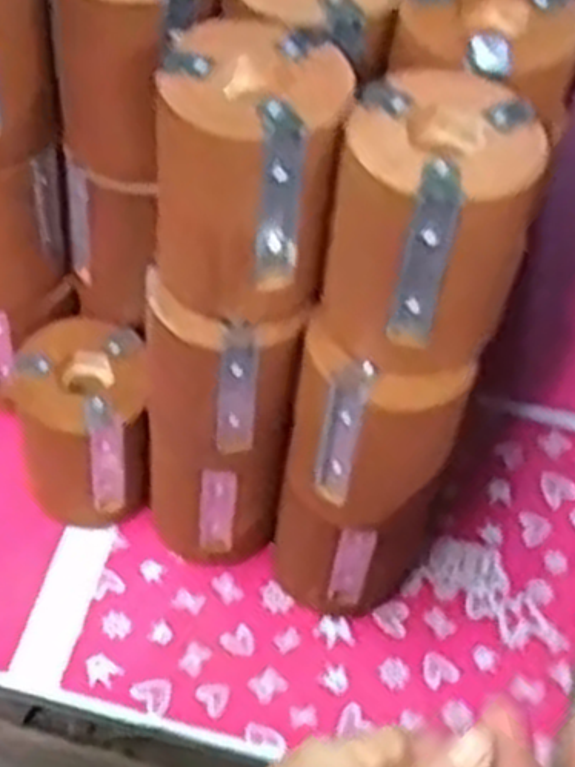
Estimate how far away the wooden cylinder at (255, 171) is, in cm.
53.3
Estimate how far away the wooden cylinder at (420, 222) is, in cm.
52.1
